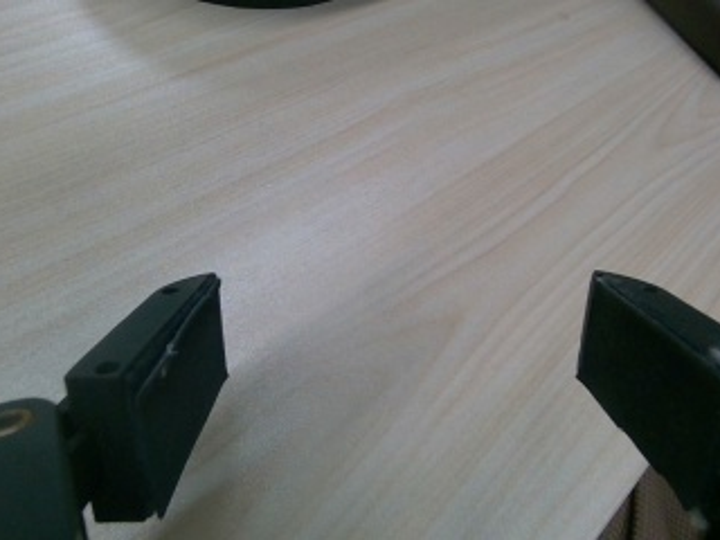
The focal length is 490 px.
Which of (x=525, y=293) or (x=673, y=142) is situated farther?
(x=673, y=142)

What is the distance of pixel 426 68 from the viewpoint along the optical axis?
0.654 feet

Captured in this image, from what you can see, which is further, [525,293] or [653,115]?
[653,115]

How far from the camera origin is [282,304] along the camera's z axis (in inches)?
5.53

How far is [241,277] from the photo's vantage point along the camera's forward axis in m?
0.141

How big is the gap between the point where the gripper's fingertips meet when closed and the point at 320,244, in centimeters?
4.6

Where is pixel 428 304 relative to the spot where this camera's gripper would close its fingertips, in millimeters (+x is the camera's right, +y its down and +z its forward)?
(13, 3, 39)

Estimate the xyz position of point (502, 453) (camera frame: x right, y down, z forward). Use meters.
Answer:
(0.040, 0.052, 0.138)

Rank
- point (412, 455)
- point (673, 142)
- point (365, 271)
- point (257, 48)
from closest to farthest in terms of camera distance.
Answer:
point (412, 455) → point (365, 271) → point (257, 48) → point (673, 142)

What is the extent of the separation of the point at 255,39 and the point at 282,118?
38 millimetres

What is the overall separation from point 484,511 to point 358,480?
3.6cm

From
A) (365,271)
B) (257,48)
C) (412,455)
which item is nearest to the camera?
(412,455)

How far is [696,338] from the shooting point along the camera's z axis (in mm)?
71

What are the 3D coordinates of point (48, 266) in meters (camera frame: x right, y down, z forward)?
(-0.083, -0.001, 0.128)

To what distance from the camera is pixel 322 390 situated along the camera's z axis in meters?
0.133

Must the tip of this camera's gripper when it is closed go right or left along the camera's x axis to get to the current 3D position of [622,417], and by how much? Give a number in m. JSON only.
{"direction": "right", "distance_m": 0.038}

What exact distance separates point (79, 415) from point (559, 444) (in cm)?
12.9

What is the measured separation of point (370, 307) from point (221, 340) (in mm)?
60

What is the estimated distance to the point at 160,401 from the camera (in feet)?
0.231

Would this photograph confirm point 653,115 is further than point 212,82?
Yes

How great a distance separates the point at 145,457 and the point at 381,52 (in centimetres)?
17.6

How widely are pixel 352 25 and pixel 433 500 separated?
177 millimetres

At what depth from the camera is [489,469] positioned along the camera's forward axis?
135mm

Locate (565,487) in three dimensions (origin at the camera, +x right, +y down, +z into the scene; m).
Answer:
(0.059, 0.062, 0.139)

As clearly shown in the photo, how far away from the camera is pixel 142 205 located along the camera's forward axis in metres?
0.142

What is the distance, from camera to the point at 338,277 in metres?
0.149

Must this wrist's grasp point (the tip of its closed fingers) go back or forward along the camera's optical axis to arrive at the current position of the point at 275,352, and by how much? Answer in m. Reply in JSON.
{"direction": "forward", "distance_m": 0.021}
